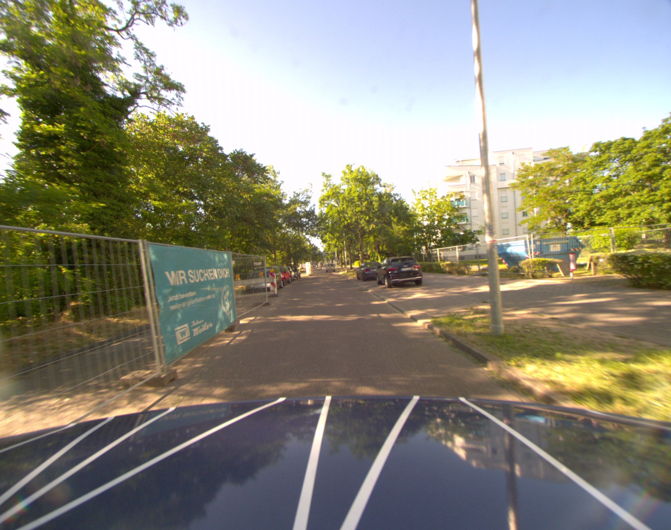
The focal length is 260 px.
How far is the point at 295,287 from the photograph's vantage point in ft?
63.8

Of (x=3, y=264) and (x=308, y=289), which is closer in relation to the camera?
(x=3, y=264)

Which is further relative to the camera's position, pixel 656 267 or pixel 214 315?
pixel 656 267

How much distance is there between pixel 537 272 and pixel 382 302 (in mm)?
6923

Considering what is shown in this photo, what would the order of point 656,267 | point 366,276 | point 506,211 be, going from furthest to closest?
point 506,211, point 366,276, point 656,267

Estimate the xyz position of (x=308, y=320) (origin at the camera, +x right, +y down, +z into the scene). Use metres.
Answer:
(-0.84, 1.66, 7.71)

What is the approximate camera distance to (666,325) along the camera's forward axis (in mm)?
4889

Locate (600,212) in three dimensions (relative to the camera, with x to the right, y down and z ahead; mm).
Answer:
(23204, -4601, 23453)

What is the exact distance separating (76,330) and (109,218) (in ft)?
12.2

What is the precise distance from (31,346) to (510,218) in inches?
2118

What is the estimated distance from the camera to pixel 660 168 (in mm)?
20492

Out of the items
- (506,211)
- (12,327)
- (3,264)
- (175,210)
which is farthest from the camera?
(506,211)

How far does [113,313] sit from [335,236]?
117ft

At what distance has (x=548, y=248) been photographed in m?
13.6

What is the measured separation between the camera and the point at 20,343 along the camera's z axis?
602 cm

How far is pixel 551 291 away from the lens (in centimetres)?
909

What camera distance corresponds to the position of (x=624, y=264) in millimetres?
7686

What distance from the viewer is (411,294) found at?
11461 millimetres

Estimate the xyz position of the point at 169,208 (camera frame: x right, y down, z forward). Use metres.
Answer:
(-7.04, -2.39, 10.76)

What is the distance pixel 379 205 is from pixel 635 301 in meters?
18.0

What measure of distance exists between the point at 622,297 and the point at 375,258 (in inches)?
1573

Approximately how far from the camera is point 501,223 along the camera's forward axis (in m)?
44.5

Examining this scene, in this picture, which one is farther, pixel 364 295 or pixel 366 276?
pixel 366 276
